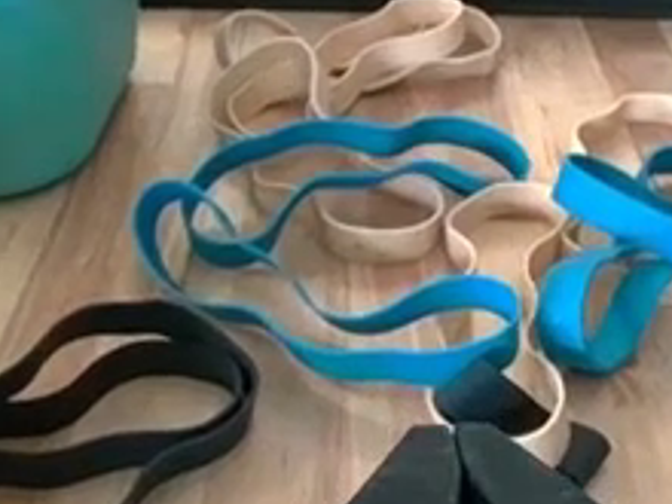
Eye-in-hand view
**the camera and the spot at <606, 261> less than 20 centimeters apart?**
no

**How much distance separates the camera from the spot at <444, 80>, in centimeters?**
49.9 centimeters

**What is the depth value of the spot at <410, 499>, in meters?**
0.083 meters

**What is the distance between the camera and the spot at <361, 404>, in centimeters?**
32.3 centimeters

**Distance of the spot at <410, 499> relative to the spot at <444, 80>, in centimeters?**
43.1 centimeters

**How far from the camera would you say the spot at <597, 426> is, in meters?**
0.316 meters

